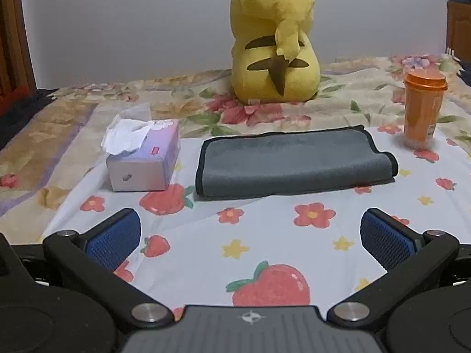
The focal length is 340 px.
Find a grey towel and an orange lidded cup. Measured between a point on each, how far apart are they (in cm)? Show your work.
Grey towel: pixel (291, 163), depth ≈ 52.5 cm
Orange lidded cup: pixel (424, 108), depth ≈ 54.2 cm
Difference in the image plane ≈ 25.5 cm
Depth difference = 54.2 - 52.5 = 1.7 cm
Distance = √(difference in the image plane² + depth difference²) = √(25.5² + 1.7²) = 25.6 cm
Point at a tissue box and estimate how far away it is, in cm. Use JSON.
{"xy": [144, 154], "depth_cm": 48.0}
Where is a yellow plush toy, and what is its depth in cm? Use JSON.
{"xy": [272, 30], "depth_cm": 81.6}
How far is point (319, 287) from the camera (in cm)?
31.5
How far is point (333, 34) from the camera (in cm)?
184.2
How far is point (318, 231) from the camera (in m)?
0.40
